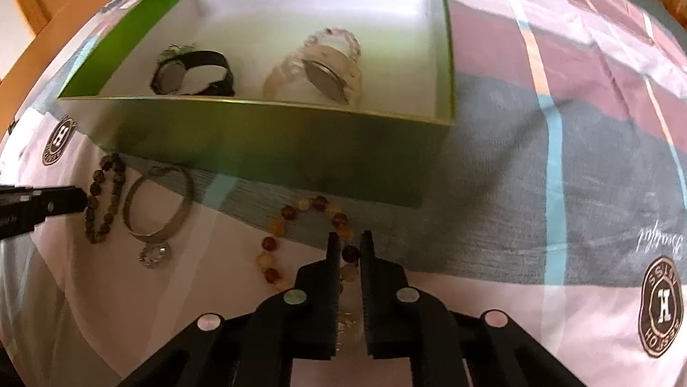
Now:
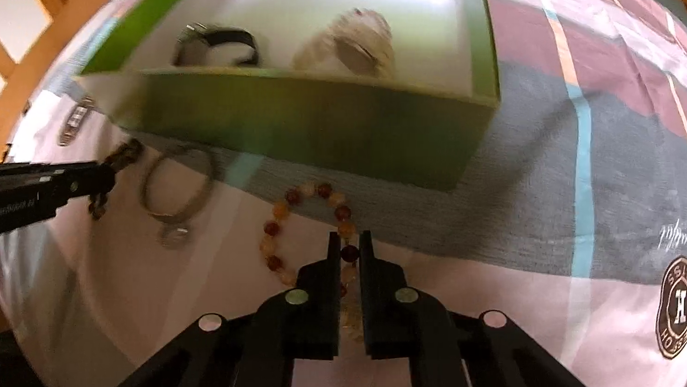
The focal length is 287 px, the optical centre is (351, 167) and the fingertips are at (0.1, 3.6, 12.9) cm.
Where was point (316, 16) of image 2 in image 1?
[289, 36]
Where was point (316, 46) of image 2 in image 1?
[286, 67]
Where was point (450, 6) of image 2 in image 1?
[420, 23]
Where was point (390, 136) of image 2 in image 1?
[355, 157]
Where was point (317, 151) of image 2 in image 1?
[287, 172]
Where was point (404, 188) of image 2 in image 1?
[372, 206]
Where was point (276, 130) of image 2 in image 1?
[247, 152]
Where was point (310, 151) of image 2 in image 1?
[280, 172]
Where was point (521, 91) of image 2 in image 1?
[491, 105]
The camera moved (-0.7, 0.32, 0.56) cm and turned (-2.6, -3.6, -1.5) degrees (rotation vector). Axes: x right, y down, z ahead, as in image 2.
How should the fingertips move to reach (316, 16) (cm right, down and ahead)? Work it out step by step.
In image 1: (289, 36)
Lens distortion: too large to triangulate
Depth by eye ≈ 23.2 cm
Right of the camera ≈ -3.1 cm
Down from the camera ≈ -13.6 cm
From the fingertips = (right, down, depth) - fingertips = (-3.1, -13.6, 23.2) - (0.1, 3.6, 12.9) = (-3.2, -17.2, 10.3) cm
Would closing now pinch that exact spot? no
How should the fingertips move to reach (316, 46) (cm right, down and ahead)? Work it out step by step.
In image 1: (286, 67)
Lens distortion: small
Without the rotation = (286, 67) rotated by (2.6, 3.6, 1.5) degrees = (307, 52)
Disparity in x = 307 - 316 = -9 px, too small to triangulate
Depth by eye ≈ 17.0 cm
Right of the camera ≈ -2.2 cm
Down from the camera ≈ -7.7 cm
From the fingertips = (right, down, depth) - fingertips = (-2.2, -7.7, 17.0) - (0.1, 3.6, 12.9) = (-2.3, -11.3, 4.1) cm
Would closing now pinch that exact spot? no
